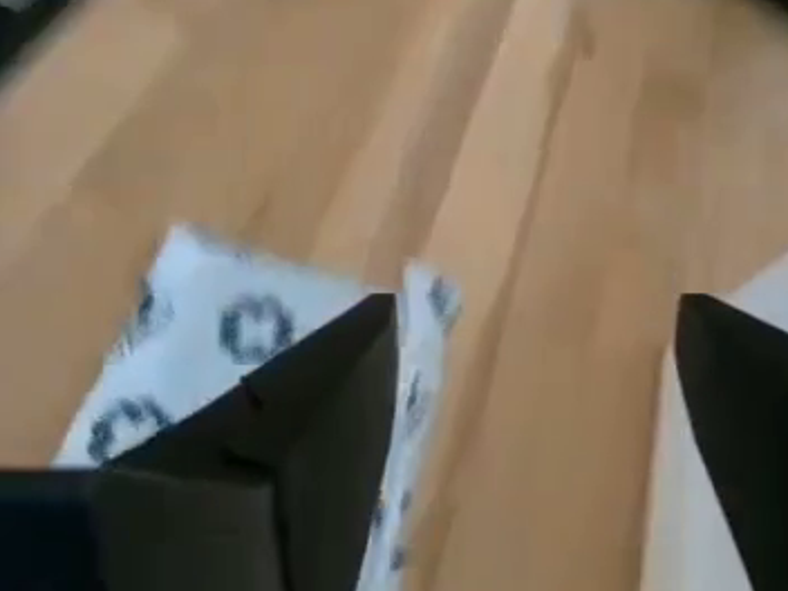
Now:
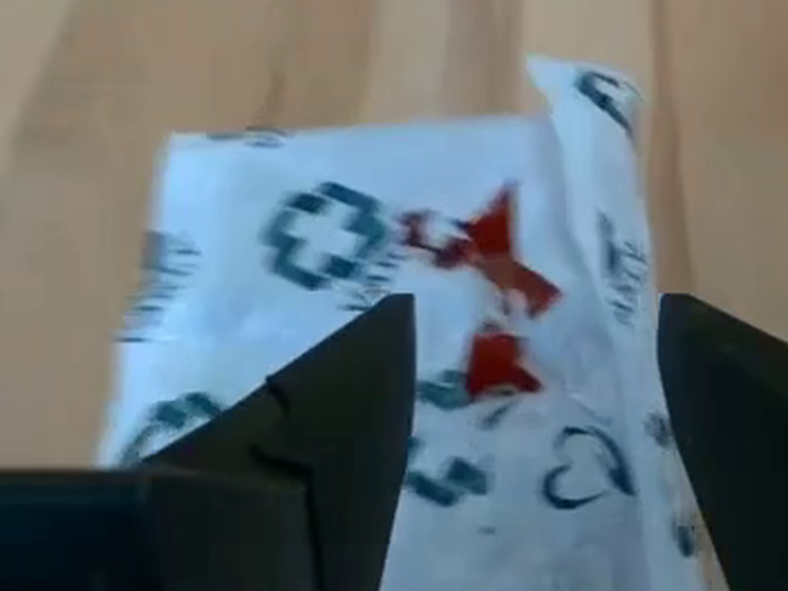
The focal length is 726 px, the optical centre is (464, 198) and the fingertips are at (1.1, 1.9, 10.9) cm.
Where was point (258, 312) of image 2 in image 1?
[200, 365]
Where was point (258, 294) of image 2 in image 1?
[203, 353]
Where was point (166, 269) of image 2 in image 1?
[147, 319]
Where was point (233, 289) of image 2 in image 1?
[189, 346]
